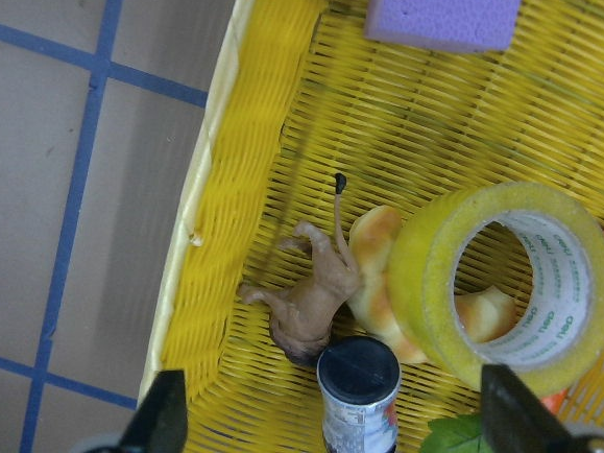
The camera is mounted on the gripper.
From the camera's view, which side of the gripper, right or left, is opposite the side the tape is on?
Answer: left
Which side of the brown toy animal would I tap, left or right as seen in the image, to move it closer to the tape?
Answer: left
A curtain is lowered over the photo from its top edge. Which of the dark capped bottle seen at (358,390) or the brown toy animal gets covered first?
Answer: the brown toy animal
